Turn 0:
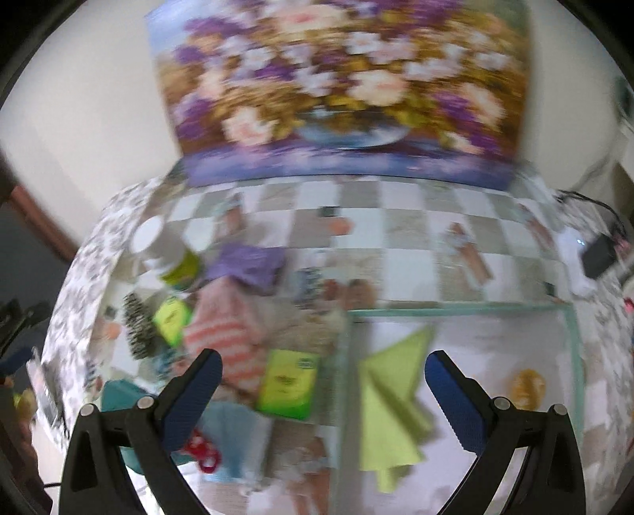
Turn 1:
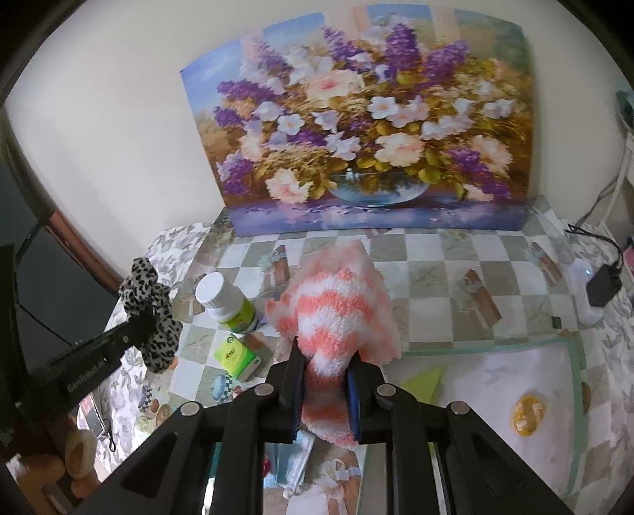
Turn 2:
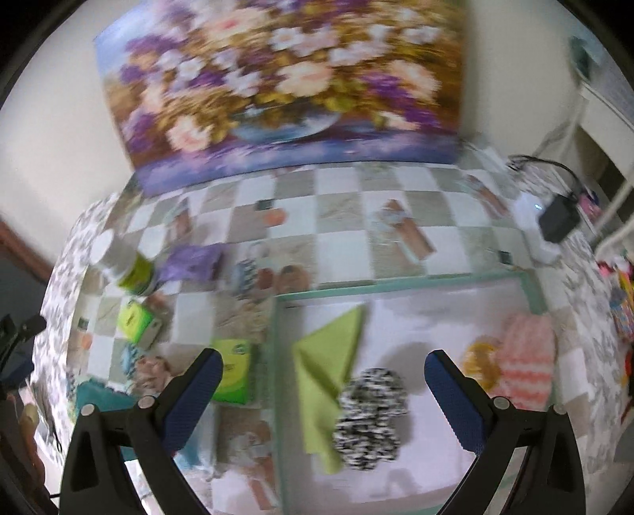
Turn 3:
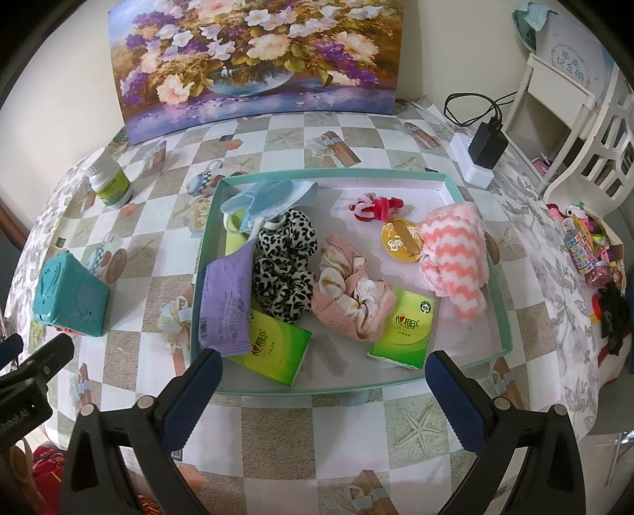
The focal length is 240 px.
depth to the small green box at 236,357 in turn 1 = 12.7in.
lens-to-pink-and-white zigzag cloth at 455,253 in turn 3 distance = 7.4in.
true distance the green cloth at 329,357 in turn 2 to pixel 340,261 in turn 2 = 4.4in.
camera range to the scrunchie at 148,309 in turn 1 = 6.2in.
